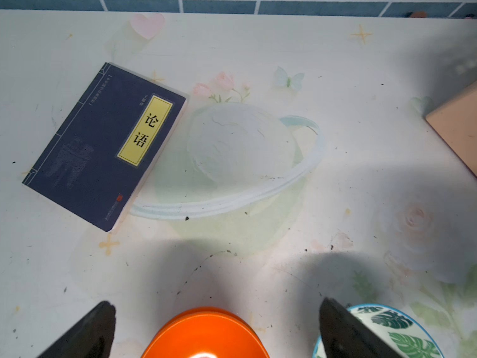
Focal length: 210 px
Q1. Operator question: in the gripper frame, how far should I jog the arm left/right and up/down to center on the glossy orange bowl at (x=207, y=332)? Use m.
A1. left 0.009m / down 0.121m

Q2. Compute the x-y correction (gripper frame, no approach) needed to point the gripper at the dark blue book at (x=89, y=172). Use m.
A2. left 0.154m / down 0.020m

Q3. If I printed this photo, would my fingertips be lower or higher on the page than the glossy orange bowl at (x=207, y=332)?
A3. higher

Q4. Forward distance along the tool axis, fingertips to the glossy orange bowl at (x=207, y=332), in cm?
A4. 5.5cm

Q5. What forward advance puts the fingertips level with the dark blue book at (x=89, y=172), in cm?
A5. 17.0cm

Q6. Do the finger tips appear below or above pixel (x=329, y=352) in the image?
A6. above

